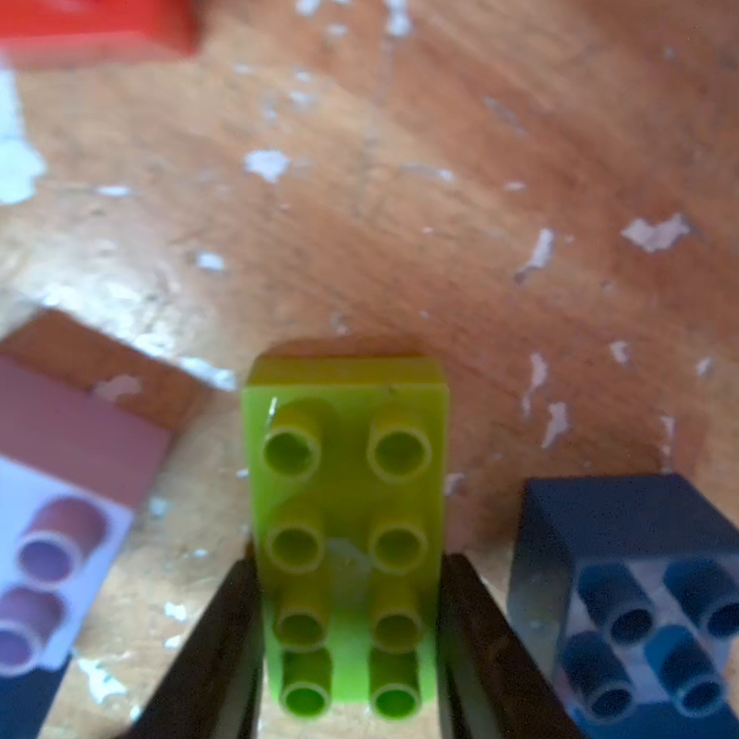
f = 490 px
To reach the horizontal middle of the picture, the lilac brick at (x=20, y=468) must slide right.
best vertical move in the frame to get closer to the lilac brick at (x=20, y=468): up
